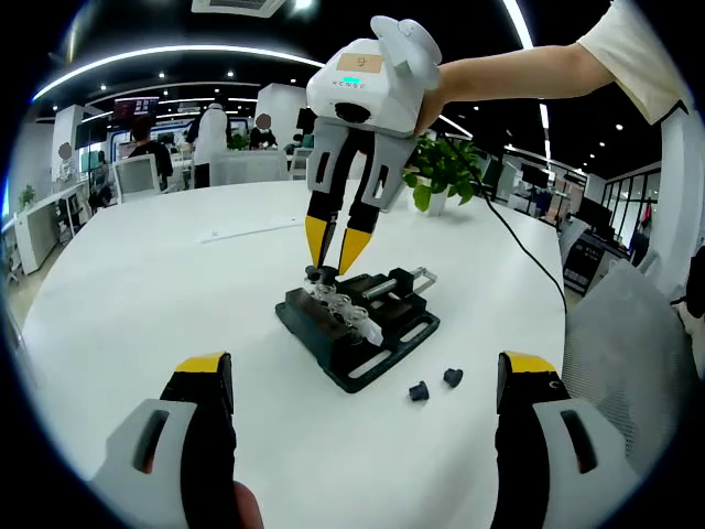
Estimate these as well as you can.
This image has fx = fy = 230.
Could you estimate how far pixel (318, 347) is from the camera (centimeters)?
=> approx. 19.8 cm
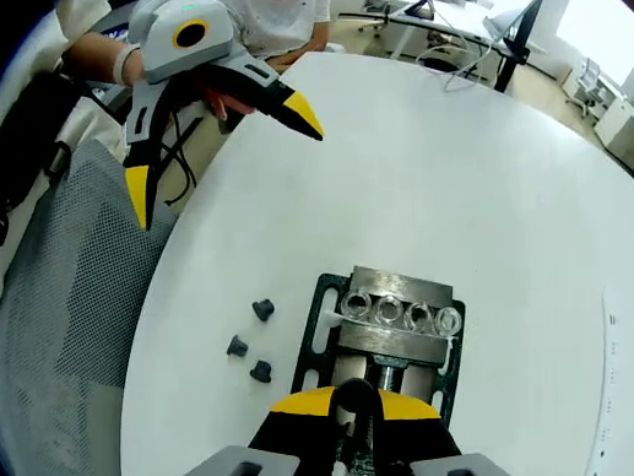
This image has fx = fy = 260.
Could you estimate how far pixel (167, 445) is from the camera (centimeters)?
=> approx. 15.8 cm
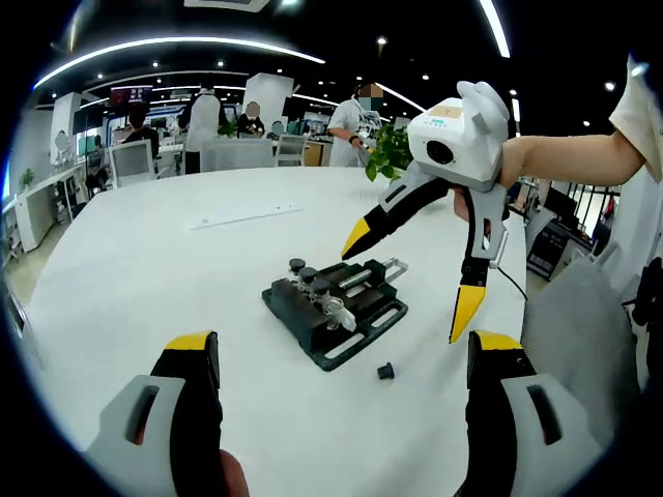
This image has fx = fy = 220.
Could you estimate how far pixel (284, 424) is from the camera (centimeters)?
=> approx. 13.3 cm
